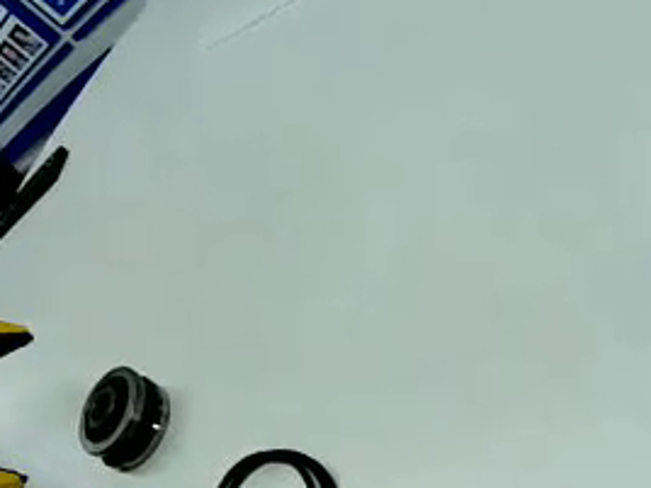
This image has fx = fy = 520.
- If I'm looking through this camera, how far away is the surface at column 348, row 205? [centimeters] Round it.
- about 21cm
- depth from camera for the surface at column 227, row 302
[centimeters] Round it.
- about 22cm
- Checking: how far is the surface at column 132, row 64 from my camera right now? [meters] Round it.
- about 0.69m
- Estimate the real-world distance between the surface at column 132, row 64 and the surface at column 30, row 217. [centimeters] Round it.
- about 28cm
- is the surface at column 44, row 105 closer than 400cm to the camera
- yes
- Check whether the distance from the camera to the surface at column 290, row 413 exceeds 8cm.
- yes
